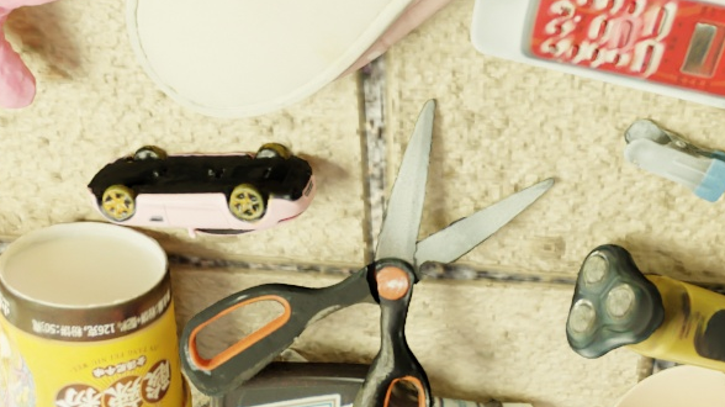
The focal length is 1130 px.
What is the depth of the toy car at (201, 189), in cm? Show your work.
Opposite edges: (90, 192), (313, 187)
Real span ≈ 11.9 cm
Span in pixels = sqrt((313 - 90)^2 + (192 - 187)^2) = 223 px
Distance = focal length * real span / span in pixels = 1130 * 11.9 / 223 = 60.3 cm
